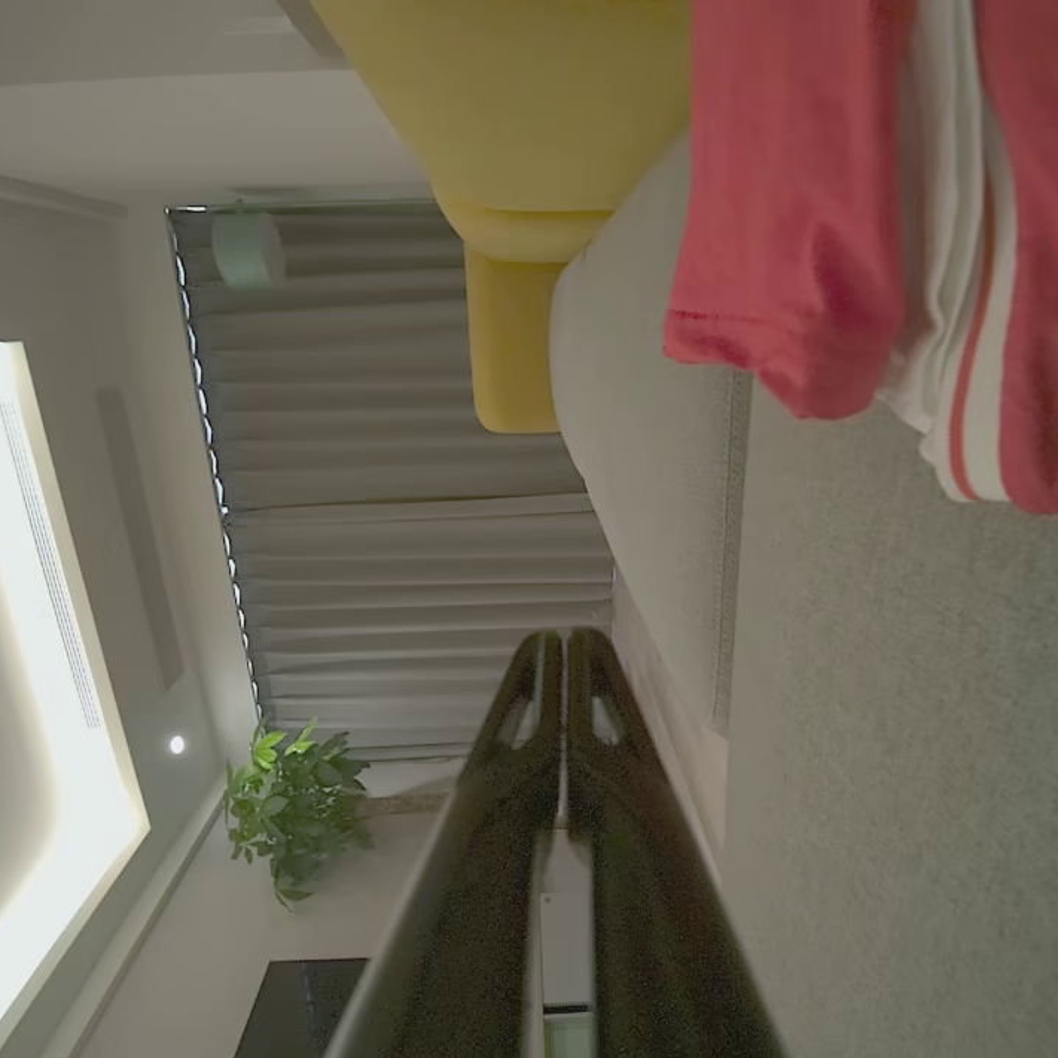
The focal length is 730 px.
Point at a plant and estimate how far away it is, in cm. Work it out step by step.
Pixel: (295, 790)
Opposite edges: (292, 741), (301, 899)
Size in pixels = √((301 − 292)² + (899 − 741)²) = 158 px
Actual size ≈ 72.9 cm
Distance = focal length × actual size ÷ size in pixels = 730 × 72.9 ÷ 158 = 336.8 cm
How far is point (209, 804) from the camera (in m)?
4.07
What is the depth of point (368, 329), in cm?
351.4
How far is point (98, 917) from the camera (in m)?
3.09
